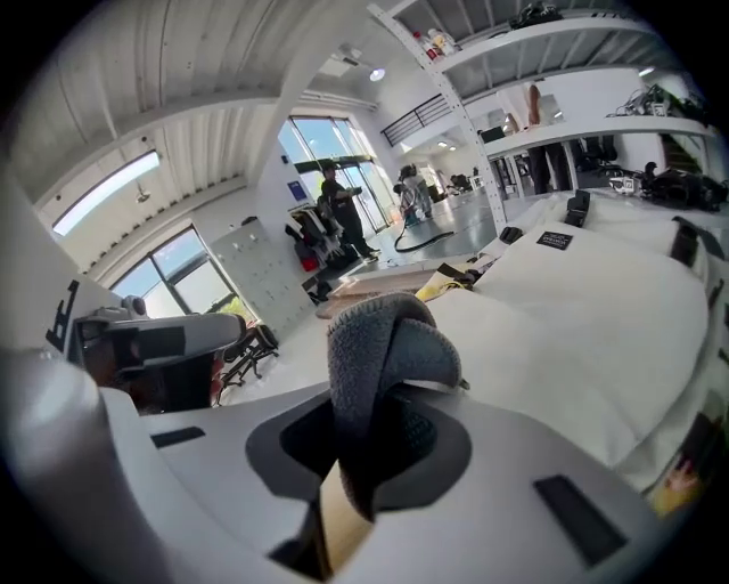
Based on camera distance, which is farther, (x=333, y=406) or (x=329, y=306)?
(x=329, y=306)

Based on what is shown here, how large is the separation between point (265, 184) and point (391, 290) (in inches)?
128.71

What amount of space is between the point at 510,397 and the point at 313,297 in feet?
11.036

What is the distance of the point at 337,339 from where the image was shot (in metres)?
0.072

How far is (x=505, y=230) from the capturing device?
0.799 feet

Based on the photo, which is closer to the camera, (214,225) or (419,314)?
(419,314)

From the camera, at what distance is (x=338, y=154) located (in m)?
4.317

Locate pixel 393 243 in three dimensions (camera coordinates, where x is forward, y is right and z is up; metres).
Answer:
(3.055, 0.559, 0.974)

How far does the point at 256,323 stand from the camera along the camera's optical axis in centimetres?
252.9

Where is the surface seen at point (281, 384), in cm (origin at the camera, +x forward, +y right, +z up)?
(166.6, -88.9, -96.8)

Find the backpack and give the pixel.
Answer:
[592,308]

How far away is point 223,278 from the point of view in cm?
261.8

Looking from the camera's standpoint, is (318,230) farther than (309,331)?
Yes

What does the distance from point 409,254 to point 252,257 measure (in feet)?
7.717

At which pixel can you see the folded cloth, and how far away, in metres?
(381, 371), 0.073 metres

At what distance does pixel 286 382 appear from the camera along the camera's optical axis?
1670 mm

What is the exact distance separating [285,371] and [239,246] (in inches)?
77.23

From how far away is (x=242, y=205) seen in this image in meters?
2.516

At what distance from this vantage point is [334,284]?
308.9 cm
